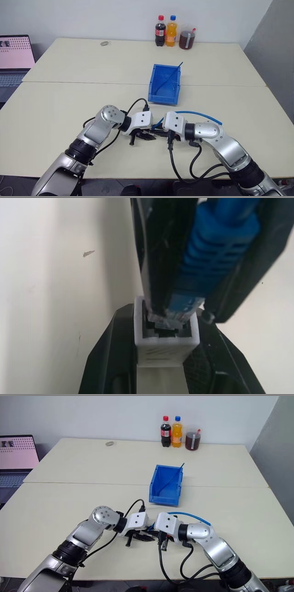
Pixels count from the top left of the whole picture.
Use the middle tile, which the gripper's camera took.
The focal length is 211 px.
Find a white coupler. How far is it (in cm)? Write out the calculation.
Pixel: (165, 341)
Edge pixels: (134, 332), (198, 332)
Size in the image = 198 - 134 = 64 px
True size ~ 2.1 cm
Depth = focal length * true size / size in the image = 211 * 2.1 / 64 = 6.9 cm
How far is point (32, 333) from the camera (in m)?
0.107
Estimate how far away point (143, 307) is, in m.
0.074
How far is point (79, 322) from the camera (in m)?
0.109
